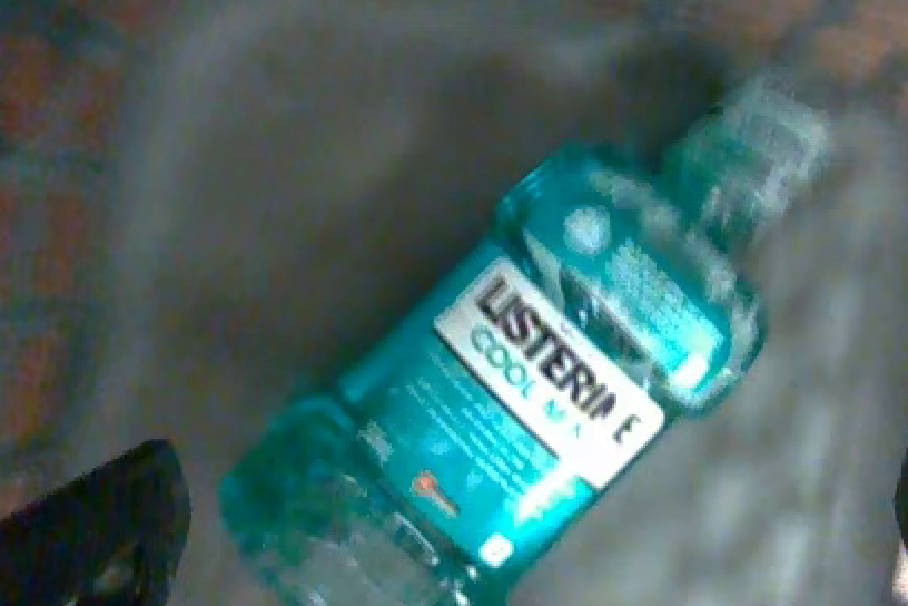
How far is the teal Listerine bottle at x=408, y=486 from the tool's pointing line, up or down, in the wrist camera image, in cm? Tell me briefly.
Estimate: 5.6 centimeters down.

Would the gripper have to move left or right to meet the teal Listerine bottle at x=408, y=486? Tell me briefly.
Left.

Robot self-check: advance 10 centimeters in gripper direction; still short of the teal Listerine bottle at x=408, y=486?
no

